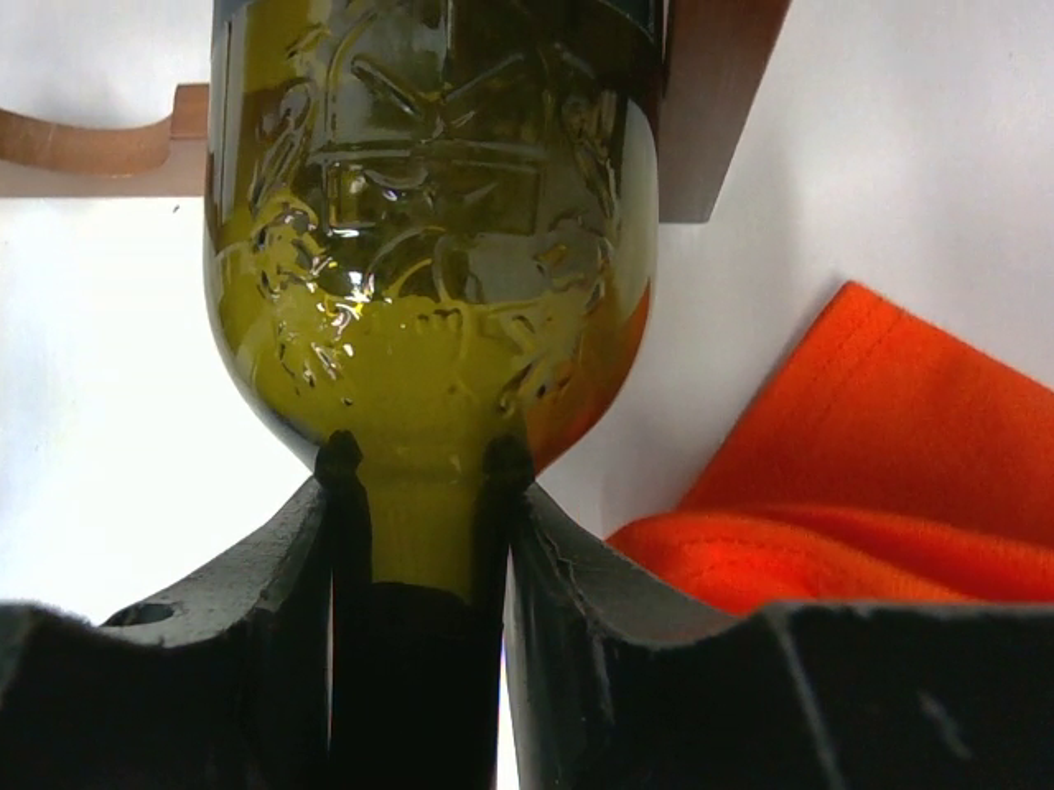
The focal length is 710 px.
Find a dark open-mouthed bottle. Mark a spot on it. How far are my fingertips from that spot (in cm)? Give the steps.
Where the fingertips would meet: pixel (423, 477), depth ≈ 15.0 cm
Dark open-mouthed bottle: pixel (432, 188), depth ≈ 9.0 cm
Ahead = object depth − fingertip depth = 9.0 − 15.0 = -6.0 cm
Right of the fingertips ≈ 0.2 cm
Down from the fingertips ≈ -4.3 cm
Straight-line distance = √(ahead² + right² + down²) = √((-6.0)² + 0.2² + (-4.3)²) = 7.4 cm
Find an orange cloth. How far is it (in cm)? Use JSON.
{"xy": [913, 481], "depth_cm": 16.2}
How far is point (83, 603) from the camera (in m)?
0.224
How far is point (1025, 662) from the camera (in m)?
0.033
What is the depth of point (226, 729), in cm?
6.0
